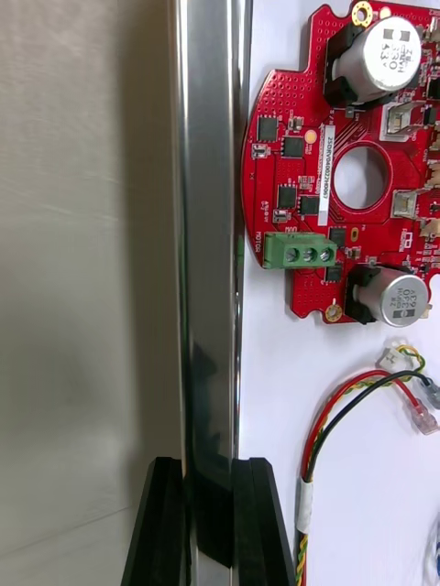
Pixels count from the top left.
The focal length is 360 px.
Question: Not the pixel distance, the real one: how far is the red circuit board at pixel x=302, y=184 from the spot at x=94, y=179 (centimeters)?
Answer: 6.1

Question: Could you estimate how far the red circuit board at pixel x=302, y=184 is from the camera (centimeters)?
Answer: 11.2

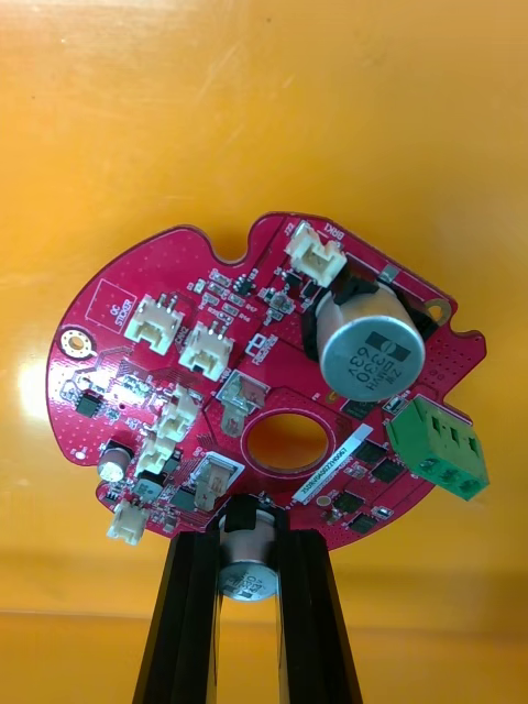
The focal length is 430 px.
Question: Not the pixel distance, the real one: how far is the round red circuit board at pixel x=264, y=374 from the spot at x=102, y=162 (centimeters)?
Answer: 5.5

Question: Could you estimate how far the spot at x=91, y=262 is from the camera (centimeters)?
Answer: 9.8

